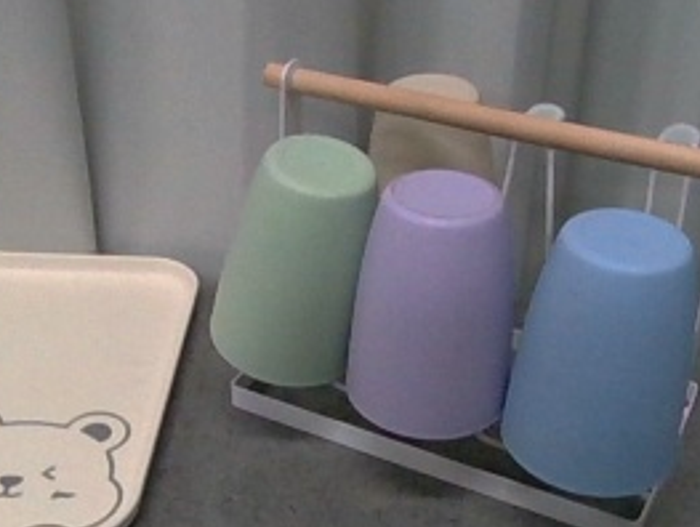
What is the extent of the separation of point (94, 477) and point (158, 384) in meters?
0.083

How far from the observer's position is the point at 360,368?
49.3cm

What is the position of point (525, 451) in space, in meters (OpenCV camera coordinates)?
(0.077, 0.083, 0.468)

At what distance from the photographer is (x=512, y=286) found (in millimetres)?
471

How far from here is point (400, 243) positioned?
454 mm

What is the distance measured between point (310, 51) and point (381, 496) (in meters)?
0.265

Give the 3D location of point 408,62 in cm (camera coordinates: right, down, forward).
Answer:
(3.5, -12.3, 65.8)

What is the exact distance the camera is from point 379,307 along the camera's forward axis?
47.0 centimetres

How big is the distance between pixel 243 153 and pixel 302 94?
9.8 cm

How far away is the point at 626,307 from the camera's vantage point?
417 mm

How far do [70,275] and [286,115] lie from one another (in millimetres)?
221

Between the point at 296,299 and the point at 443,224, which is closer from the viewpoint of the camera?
the point at 443,224

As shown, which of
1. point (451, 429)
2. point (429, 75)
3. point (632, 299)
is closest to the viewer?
point (632, 299)

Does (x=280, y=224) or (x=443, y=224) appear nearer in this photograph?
(x=443, y=224)

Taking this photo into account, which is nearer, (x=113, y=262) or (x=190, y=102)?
(x=190, y=102)

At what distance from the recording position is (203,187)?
681 mm

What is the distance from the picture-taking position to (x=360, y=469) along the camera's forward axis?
0.548m

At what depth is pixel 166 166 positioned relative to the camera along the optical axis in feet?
2.229

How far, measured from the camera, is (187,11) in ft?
2.039

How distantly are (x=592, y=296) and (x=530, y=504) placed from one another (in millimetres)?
143

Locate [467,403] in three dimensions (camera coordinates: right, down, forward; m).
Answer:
(0.052, 0.063, 0.478)

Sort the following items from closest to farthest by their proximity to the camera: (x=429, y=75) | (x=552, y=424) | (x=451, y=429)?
1. (x=552, y=424)
2. (x=451, y=429)
3. (x=429, y=75)

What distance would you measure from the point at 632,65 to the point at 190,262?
309 millimetres
